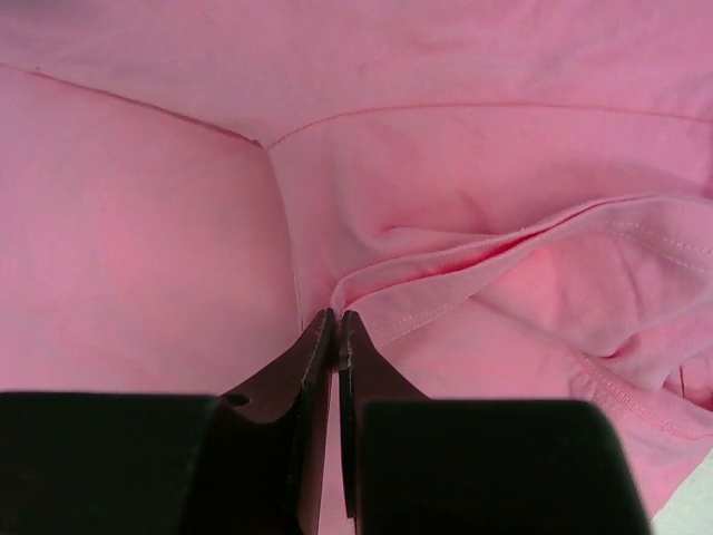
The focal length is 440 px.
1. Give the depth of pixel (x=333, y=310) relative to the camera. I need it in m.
0.146
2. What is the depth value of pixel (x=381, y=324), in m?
0.161
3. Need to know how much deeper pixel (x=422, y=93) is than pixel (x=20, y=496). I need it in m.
0.142
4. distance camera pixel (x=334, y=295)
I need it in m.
0.161
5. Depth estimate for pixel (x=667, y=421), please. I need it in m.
0.173
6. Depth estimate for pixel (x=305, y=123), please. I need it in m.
0.175
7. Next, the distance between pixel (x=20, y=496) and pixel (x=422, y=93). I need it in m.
0.174
